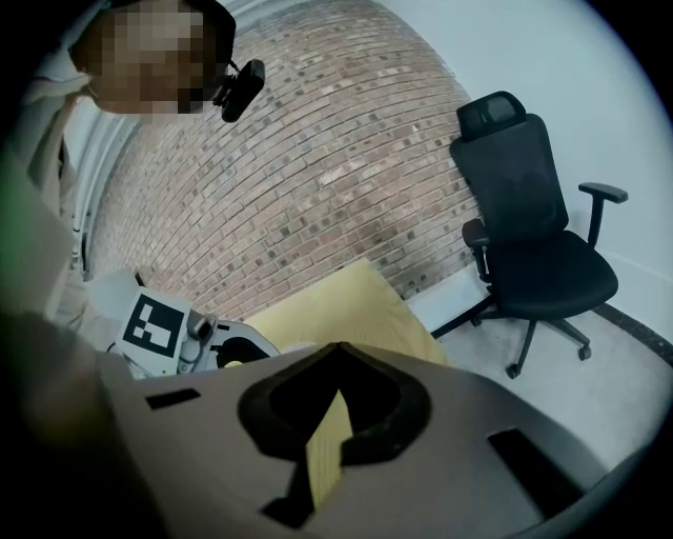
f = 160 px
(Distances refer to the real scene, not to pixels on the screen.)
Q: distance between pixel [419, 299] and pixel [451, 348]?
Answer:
about 37.0cm
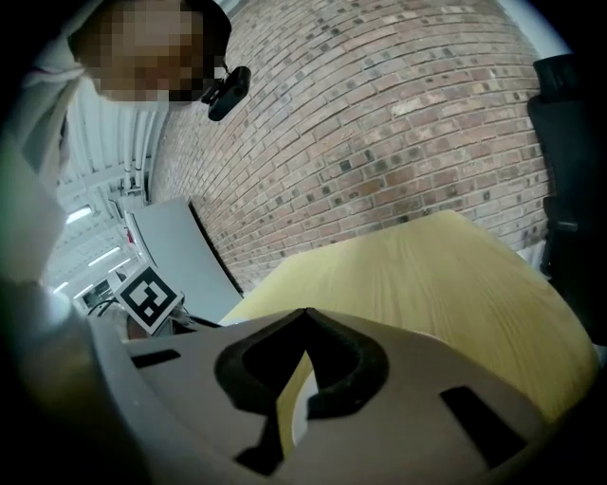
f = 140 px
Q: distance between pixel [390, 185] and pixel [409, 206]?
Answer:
about 11.6cm
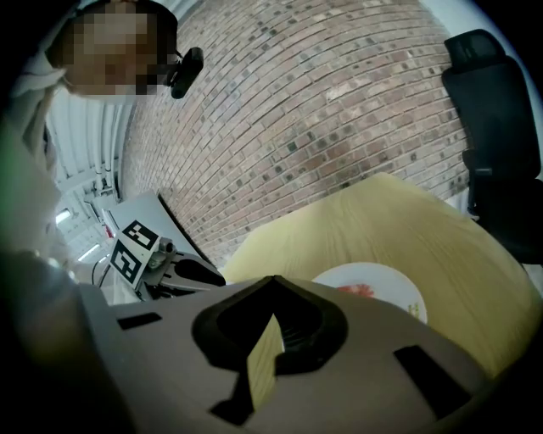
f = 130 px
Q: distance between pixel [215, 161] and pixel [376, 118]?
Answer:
about 91.4cm
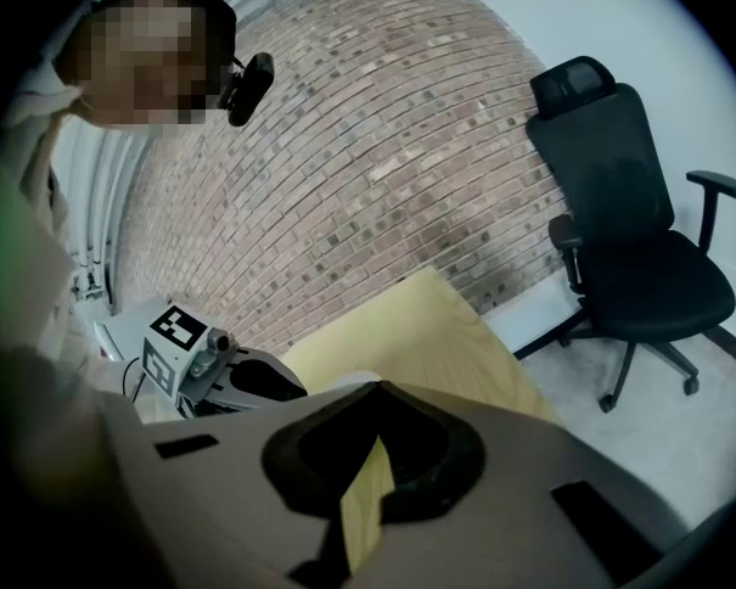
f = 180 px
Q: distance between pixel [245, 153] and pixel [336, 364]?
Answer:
about 95.7cm
